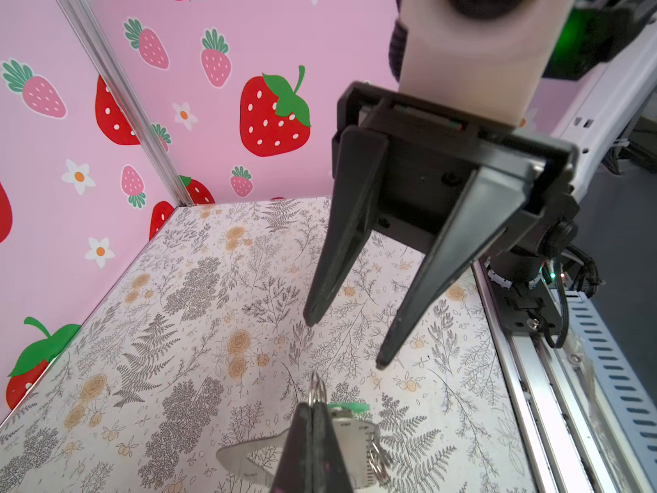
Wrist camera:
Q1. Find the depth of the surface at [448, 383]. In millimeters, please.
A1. 348 millimeters

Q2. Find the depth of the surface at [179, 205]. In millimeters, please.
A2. 815 millimeters

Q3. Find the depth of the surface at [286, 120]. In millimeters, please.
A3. 645 millimeters

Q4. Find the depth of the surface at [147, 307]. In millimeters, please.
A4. 512 millimeters

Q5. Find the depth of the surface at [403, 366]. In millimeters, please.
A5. 370 millimeters

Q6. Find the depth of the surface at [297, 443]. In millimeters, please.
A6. 69 millimeters

